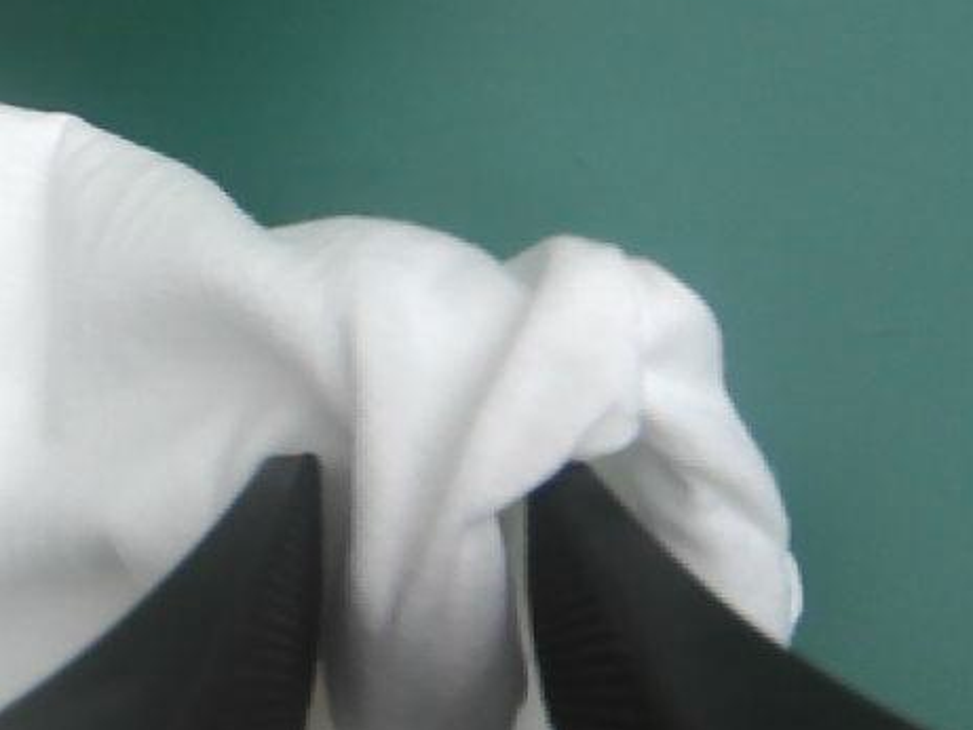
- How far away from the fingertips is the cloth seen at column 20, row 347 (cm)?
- 6.7 cm
